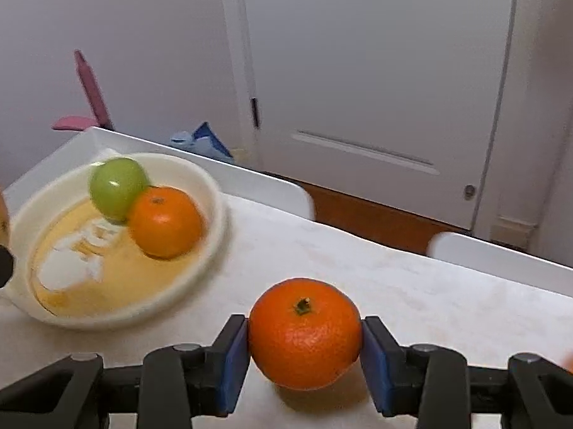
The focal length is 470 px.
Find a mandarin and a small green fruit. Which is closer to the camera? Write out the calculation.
Mandarin: pixel (303, 332), depth: about 12.5 cm
Small green fruit: pixel (118, 187), depth: about 37.4 cm
Compare the depths: 12.5 < 37.4
Answer: mandarin
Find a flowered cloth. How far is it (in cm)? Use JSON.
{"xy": [421, 294], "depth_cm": 33.3}
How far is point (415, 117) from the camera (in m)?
1.259
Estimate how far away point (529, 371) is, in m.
0.082
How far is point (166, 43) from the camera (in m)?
1.148
